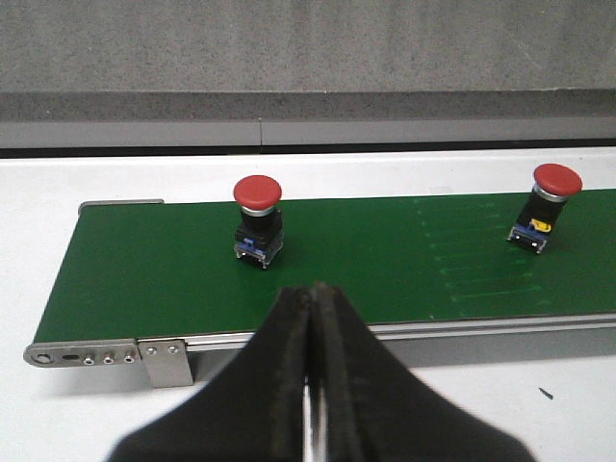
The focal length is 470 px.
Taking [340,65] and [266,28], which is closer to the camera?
[340,65]

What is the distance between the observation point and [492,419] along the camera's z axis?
0.389 metres

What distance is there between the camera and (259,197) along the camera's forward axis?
14.27 inches

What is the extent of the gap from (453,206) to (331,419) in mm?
425

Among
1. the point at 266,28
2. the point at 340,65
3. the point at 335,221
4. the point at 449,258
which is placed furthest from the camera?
the point at 266,28

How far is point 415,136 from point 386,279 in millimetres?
295

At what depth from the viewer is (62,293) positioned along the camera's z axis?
379 mm

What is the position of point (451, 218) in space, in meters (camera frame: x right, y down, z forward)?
(0.140, 0.008, 0.462)

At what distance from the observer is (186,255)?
1.358ft

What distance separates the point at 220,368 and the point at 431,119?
0.404 m

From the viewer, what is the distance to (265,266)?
0.402m

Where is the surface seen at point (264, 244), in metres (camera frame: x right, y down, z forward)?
(-0.036, 0.029, 0.386)

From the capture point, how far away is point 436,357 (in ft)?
1.409

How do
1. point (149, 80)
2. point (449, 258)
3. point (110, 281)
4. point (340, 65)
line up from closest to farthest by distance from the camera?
point (110, 281) → point (449, 258) → point (149, 80) → point (340, 65)

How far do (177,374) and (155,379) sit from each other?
18 millimetres

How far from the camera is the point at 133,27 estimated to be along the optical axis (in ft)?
2.211

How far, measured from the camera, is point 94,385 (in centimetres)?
39.5

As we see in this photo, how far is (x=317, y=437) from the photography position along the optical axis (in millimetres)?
102

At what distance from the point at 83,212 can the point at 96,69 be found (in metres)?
0.227

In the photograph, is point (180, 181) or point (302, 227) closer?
point (302, 227)

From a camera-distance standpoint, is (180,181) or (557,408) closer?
(557,408)

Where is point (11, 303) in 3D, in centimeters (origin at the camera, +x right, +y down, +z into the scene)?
(-28.0, 8.9, 44.8)

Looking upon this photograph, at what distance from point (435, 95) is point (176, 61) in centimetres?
33.2
